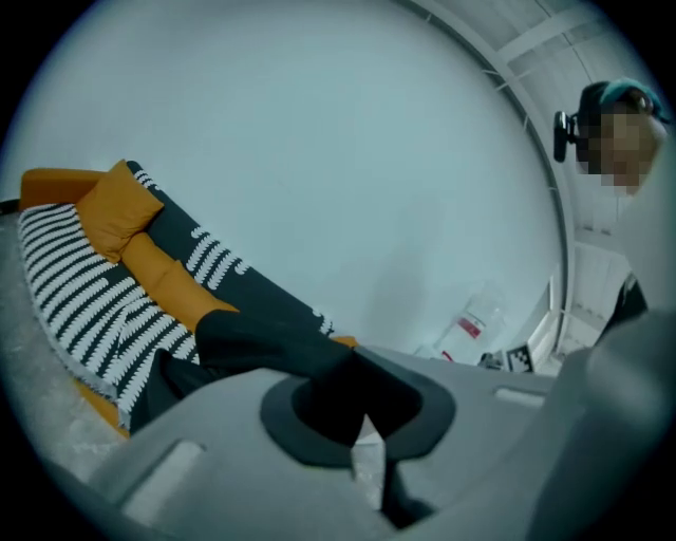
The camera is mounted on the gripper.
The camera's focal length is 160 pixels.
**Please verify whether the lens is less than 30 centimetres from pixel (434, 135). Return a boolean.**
false

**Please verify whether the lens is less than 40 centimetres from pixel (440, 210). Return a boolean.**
false

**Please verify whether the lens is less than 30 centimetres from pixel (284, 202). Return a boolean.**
false

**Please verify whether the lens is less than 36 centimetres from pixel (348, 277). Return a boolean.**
false

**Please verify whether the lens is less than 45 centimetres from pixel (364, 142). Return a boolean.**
false

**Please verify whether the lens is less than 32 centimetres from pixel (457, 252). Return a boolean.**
false

